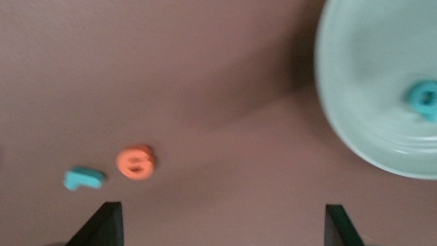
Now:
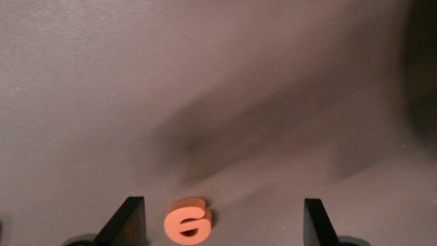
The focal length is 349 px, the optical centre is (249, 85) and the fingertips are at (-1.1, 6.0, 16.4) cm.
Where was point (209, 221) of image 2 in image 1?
[152, 163]
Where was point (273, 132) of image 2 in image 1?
[201, 103]
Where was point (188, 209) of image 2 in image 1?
[137, 153]
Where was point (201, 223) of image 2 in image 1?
[146, 164]
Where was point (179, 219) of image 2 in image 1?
[129, 159]
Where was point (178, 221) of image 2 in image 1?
[128, 160]
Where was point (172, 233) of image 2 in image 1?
[123, 169]
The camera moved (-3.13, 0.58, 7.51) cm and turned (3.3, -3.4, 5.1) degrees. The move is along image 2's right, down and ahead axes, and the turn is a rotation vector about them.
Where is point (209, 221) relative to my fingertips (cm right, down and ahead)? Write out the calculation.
Match in image 1: (152, 163)
Lens distortion: small
Corrected for the turn = (152, 163) rotated by (-3.3, 3.4, -5.1) degrees = (181, 191)
Parallax in y = 191 - 221 = -30 px
Pixels from centre = 191 - 85 = 106 px
Depth = (focal length * move down - pixels from centre * move ahead) / parallax = (349 * 0.58 - 106 * 7.51) / (-30) = (202.42 - 796.06) / (-30) = -593.64 / (-30) = 19.8 cm
Right of the camera = (x - centre x) * depth / focal length = (209 - 249) * 19.8 / 349 = -2.3 cm
Down from the camera = (y - centre y) * depth / focal length = (221 - 85) * 19.8 / 349 = 7.7 cm
From the fingertips = (right, down, depth) - fingertips = (-2.3, 7.7, 19.8) - (-1.1, 6.0, 16.4) = (-1.2, 1.7, 3.4) cm
Would the fingertips close on that exact spot? no
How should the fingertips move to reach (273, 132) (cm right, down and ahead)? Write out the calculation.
Match in image 1: (201, 103)
Lens distortion: small
Corrected for the turn = (201, 103) rotated by (-3.3, 3.4, -5.1) degrees = (224, 126)
Parallax in x = 224 - 273 = -49 px
Pixels from centre = 224 - 249 = -25 px
Depth = (focal length * move right - pixels from centre * move ahead) / parallax = (349 * (-3.13) - (-25) * 7.51) / (-49) = (-1092.37 - (-187.75)) / (-49) = -904.62 / (-49) = 18.5 cm
Right of the camera = (x - centre x) * depth / focal length = (273 - 249) * 18.5 / 349 = 1.3 cm
Down from the camera = (y - centre y) * depth / focal length = (132 - 85) * 18.5 / 349 = 2.5 cm
From the fingertips = (right, down, depth) - fingertips = (1.3, 2.5, 18.5) - (-1.1, 6.0, 16.4) = (2.4, -3.5, 2.1) cm
Would the fingertips close on that exact spot? no
